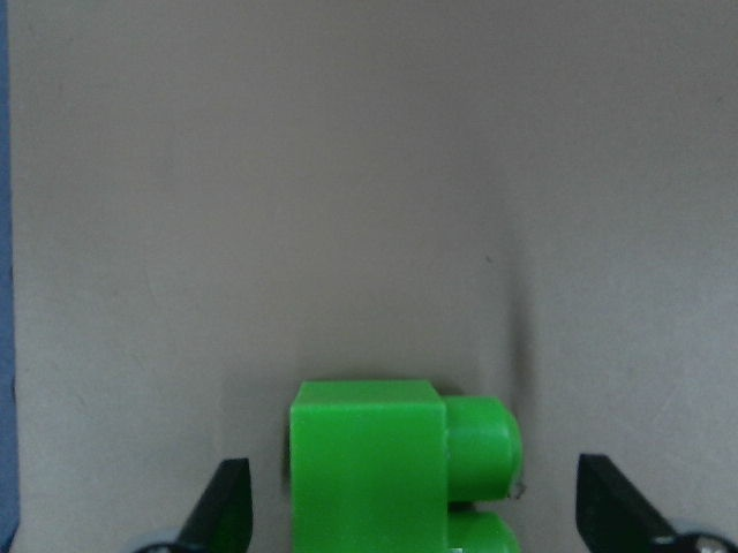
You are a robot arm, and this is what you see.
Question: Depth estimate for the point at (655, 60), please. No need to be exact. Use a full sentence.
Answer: From where the picture was taken, the point at (655, 60) is about 164mm away.

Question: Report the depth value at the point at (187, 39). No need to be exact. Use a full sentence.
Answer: From the lens, the point at (187, 39) is about 161mm away.

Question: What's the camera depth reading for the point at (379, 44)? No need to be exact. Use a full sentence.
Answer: The camera is separated from the point at (379, 44) by 162mm.

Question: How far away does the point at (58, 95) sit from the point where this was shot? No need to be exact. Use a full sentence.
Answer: The point at (58, 95) lies at roughly 160mm from the camera.

